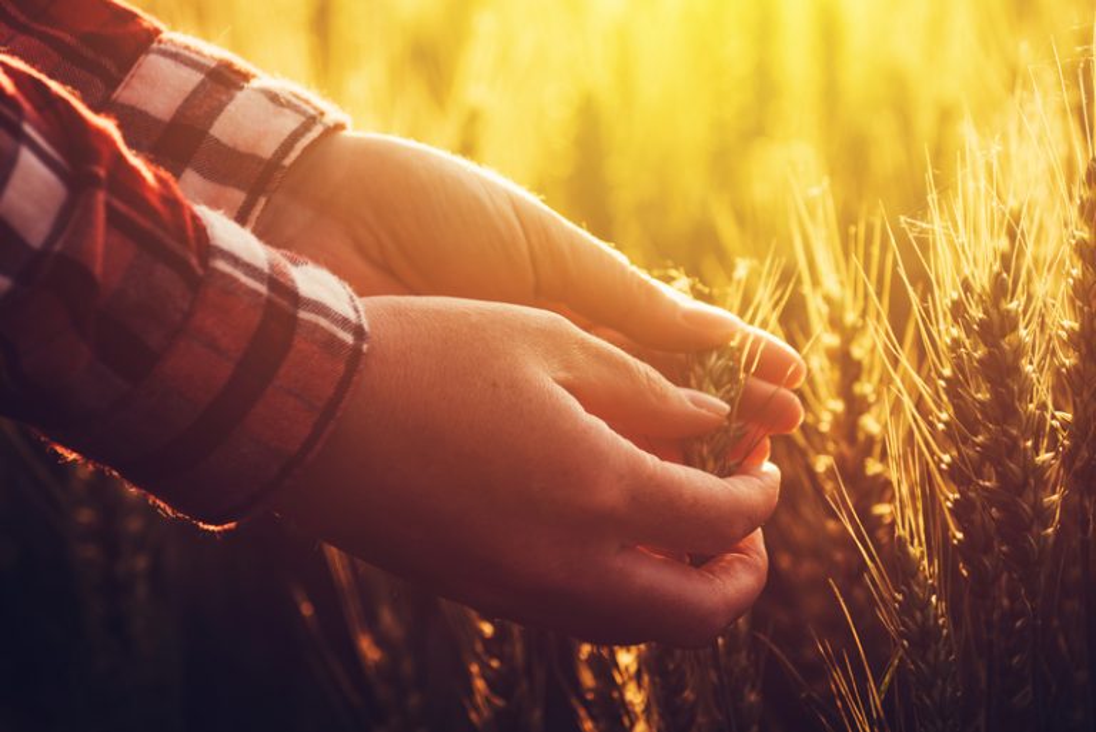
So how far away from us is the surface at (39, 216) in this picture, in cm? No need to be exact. Approx. 48 cm
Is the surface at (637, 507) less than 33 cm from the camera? No
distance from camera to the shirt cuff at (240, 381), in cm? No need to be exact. Approx. 51 cm
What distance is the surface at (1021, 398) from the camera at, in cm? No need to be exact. Approx. 56 cm
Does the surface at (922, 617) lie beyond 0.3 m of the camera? Yes
